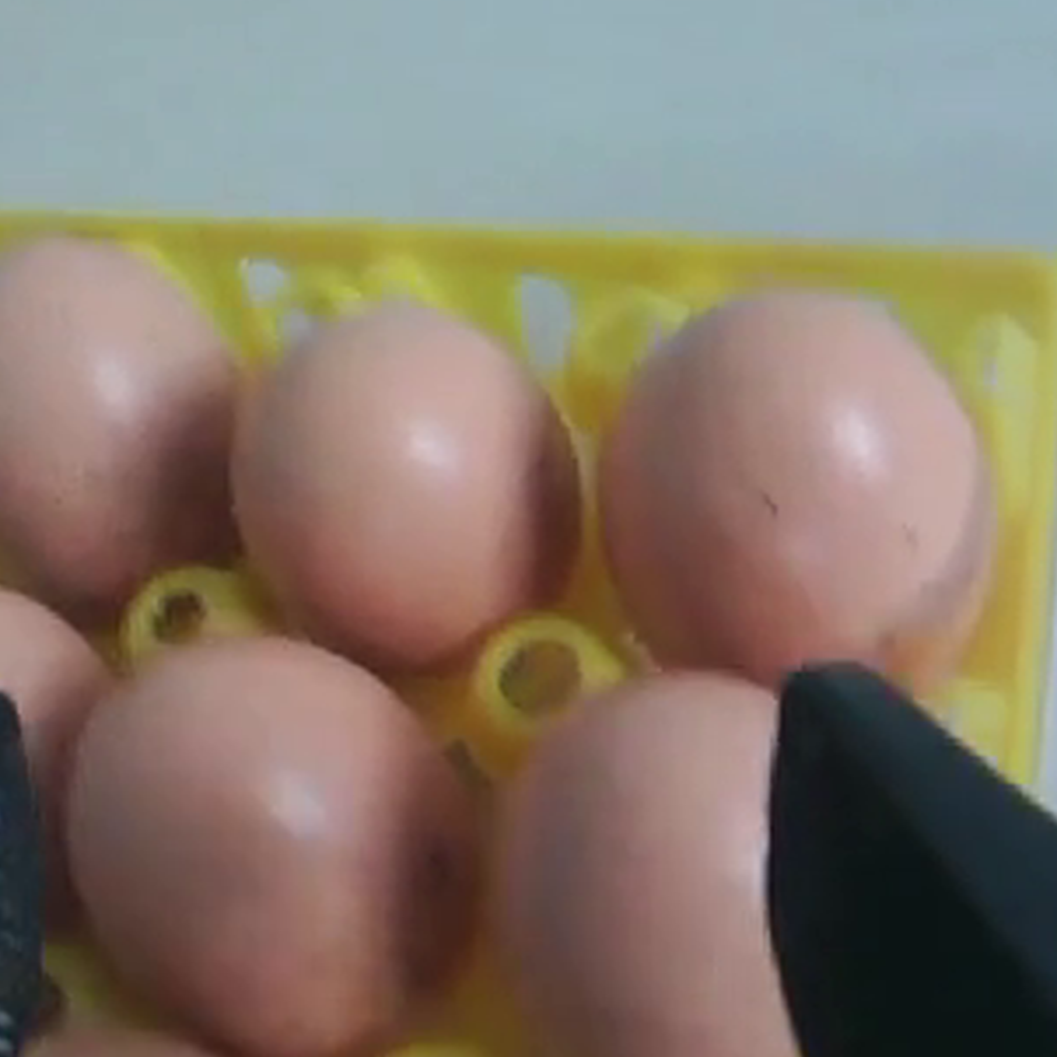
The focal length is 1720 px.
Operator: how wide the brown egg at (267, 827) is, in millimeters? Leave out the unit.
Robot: 43
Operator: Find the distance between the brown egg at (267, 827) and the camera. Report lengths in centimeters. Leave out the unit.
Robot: 16.8
